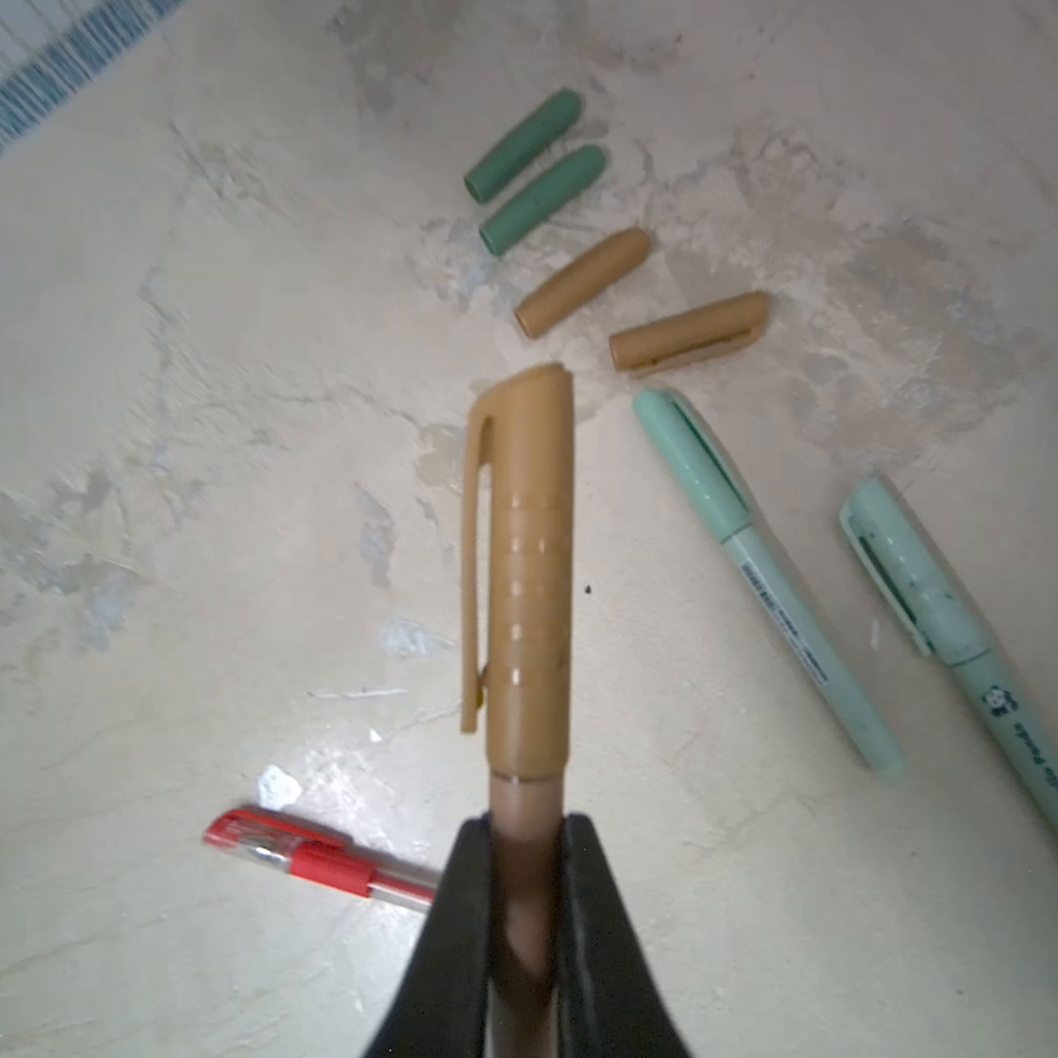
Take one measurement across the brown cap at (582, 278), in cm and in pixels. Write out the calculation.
Actual size ~ 6.0 cm
Opposite edges: (519, 326), (646, 232)
Size in the image = sqrt((646 - 519)**2 + (326 - 232)**2) = 158 px
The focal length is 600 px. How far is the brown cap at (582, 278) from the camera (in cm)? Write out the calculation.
Depth = focal length * actual size / size in the image = 600 * 6.0 / 158 = 22.8 cm
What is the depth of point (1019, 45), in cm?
23.0
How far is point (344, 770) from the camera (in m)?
0.217
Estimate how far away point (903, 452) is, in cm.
20.4
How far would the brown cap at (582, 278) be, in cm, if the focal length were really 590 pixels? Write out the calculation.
Depth = focal length * actual size / size in the image = 590 * 6.0 / 158 = 22.4 cm
